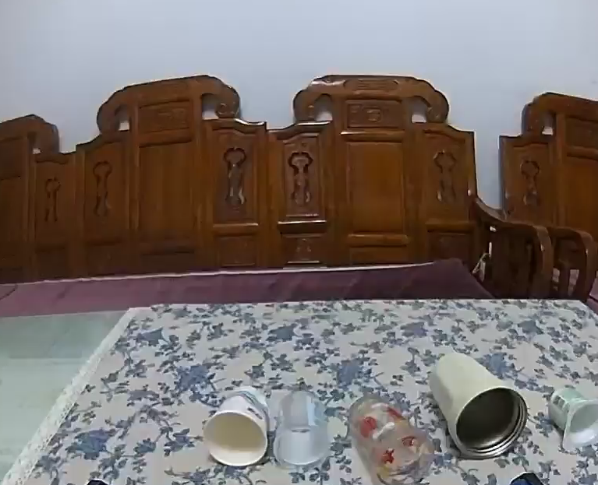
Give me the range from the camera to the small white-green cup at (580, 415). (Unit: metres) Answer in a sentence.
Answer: I'd say 0.47 metres.
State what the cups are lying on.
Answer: The cups are lying on a table covered with a floral cloth.
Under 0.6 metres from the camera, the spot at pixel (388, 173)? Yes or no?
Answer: No
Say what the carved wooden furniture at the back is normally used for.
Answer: sitting on
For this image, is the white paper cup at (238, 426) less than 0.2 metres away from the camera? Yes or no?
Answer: No
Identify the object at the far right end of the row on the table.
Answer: It is a small white and green cup lying on its side.
